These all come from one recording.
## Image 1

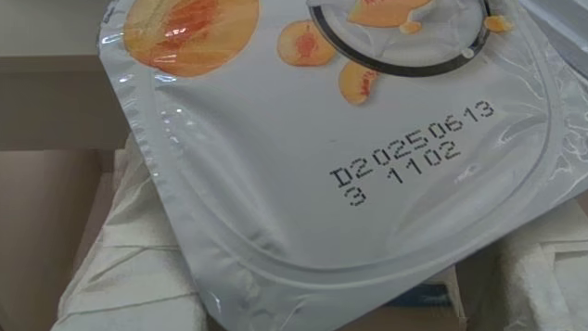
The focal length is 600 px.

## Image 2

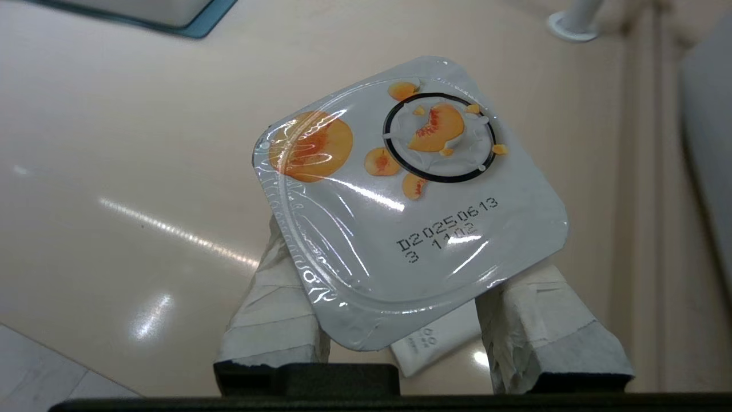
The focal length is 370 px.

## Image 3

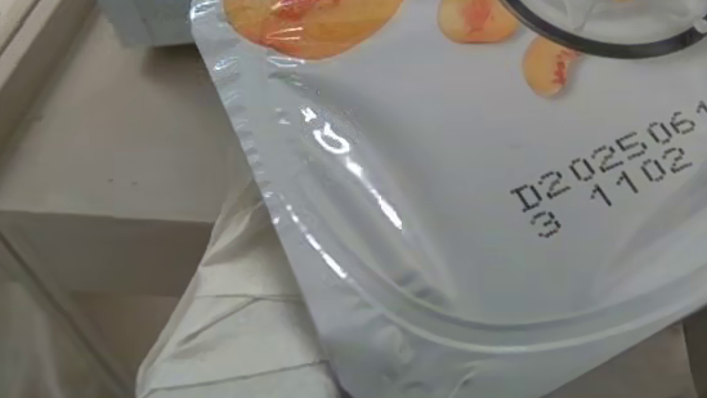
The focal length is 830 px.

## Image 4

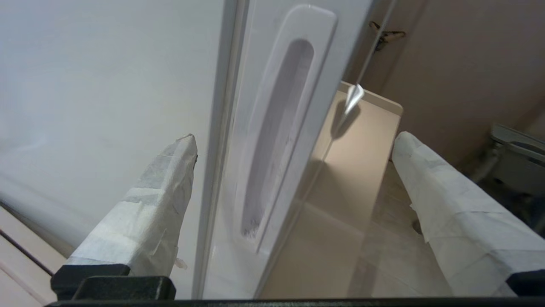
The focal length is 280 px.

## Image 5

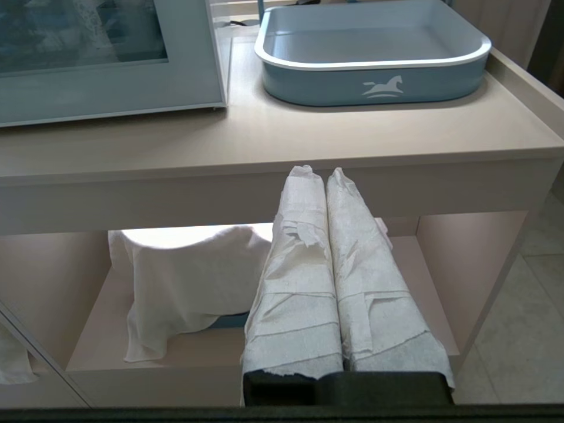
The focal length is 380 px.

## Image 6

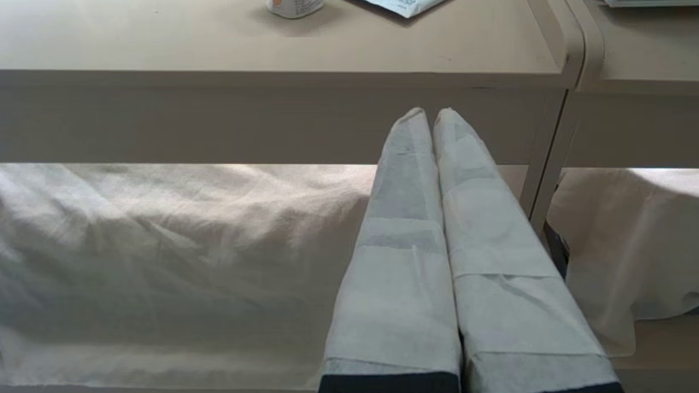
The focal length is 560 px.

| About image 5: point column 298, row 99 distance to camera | 53.9 cm |
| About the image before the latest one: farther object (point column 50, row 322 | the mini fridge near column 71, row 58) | Point column 50, row 322 |
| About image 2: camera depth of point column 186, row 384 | 22.4 cm |
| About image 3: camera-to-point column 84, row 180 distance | 49.3 cm |
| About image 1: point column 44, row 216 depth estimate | 79.1 cm |
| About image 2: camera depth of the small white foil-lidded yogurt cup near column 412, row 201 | 9.3 cm |
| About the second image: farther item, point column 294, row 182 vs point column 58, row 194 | Point column 58, row 194 |
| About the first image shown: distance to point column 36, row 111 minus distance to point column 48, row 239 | -34.4 cm |
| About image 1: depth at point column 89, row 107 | 45.6 cm |
